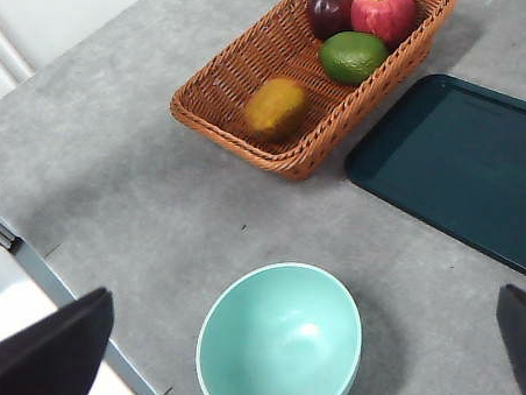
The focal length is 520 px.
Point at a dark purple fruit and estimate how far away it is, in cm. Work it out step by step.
Location: (327, 9)
Edges: (307, 12), (349, 12)
Apparent size = 349 − 307 = 42 px
True size ≈ 5.0 cm
Depth = focal length × true size / apparent size = 520 × 5.0 / 42 = 61.9 cm
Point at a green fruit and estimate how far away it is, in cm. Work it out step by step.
Location: (350, 55)
Edges: (329, 76), (369, 35)
Apparent size = √((369 − 329)² + (76 − 35)²) = 57 px
True size ≈ 5.8 cm
Depth = focal length × true size / apparent size = 520 × 5.8 / 57 = 52.9 cm
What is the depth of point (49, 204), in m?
0.593
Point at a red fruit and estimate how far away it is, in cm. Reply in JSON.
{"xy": [384, 12], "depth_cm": 54.5}
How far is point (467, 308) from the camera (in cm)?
40.4
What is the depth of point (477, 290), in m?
0.411
